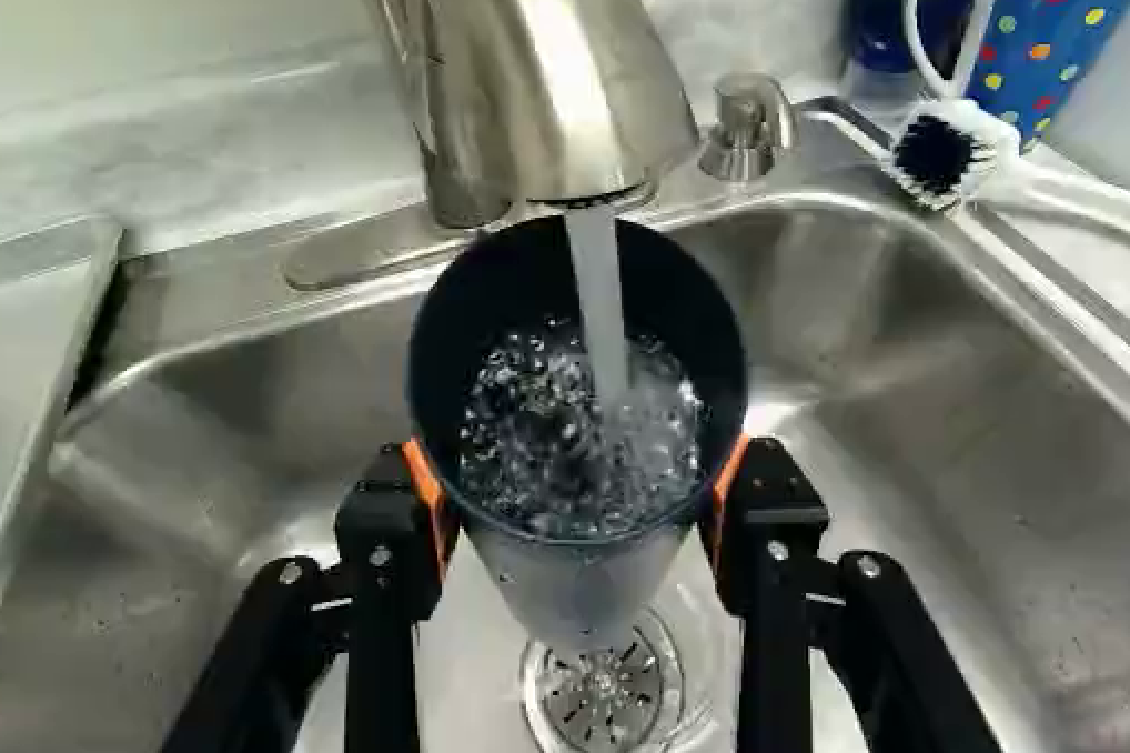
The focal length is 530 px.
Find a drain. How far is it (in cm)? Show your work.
Position in the image: (600, 709)
Edge pixels: (530, 724), (682, 682)
Size in pixels = √((682 - 530)² + (724 - 682)²) = 158 px
Actual size ≈ 10.8 cm
Distance from the camera = focal length × actual size / size in pixels = 530 × 10.8 / 158 = 36.2 cm
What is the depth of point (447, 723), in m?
0.362
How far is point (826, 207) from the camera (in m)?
0.365
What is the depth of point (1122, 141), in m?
0.334
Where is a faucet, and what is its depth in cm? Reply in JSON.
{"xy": [540, 87], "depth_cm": 10.6}
